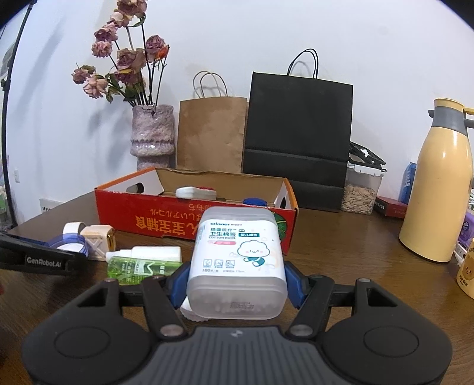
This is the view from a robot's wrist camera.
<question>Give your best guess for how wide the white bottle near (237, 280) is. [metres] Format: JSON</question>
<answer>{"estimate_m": 0.054}</answer>
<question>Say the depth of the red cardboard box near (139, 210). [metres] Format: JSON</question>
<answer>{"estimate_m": 0.316}</answer>
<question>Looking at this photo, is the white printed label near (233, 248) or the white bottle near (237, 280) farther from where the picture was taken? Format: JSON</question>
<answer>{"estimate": "white printed label"}</answer>
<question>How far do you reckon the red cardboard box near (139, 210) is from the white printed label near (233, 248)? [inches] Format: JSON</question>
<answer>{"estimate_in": 9.4}</answer>
